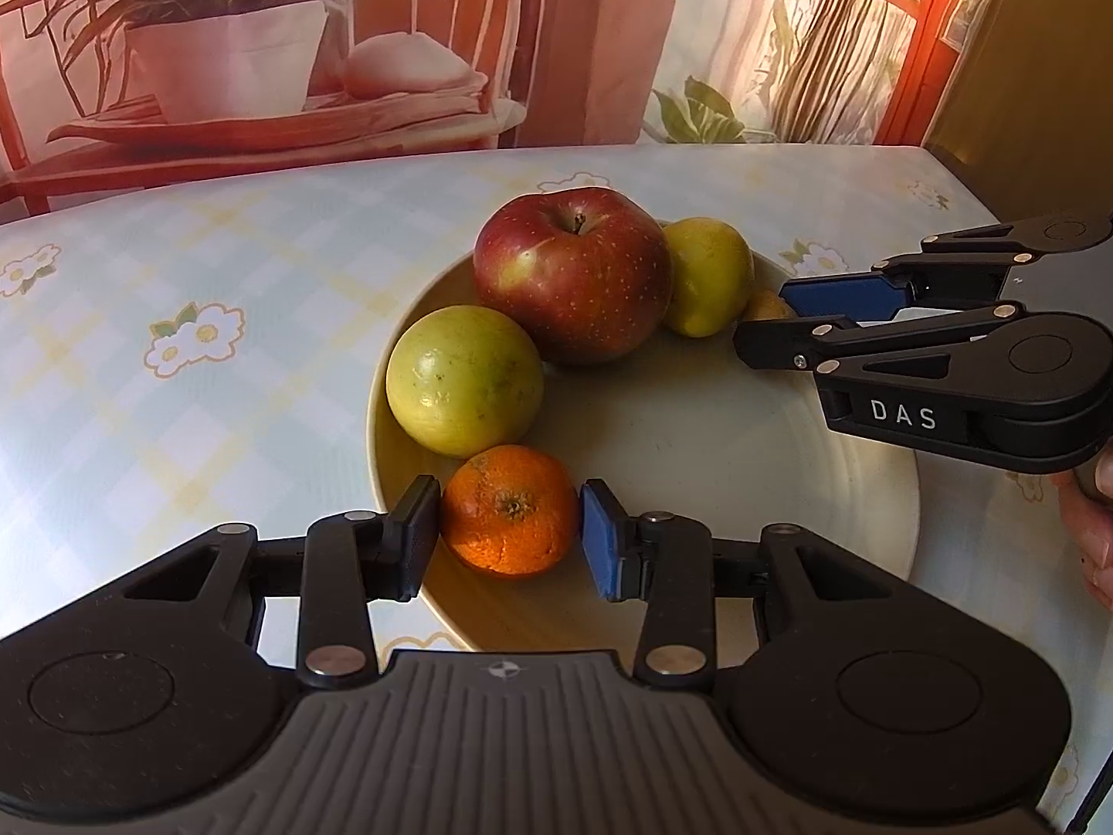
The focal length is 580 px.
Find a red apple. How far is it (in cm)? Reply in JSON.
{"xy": [578, 264], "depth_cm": 17.7}
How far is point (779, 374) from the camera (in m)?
0.222
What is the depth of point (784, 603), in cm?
7.1
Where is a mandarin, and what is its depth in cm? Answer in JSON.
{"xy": [510, 508], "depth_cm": 14.6}
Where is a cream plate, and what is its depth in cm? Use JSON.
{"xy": [699, 436], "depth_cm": 20.2}
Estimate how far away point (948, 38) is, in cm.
41.7
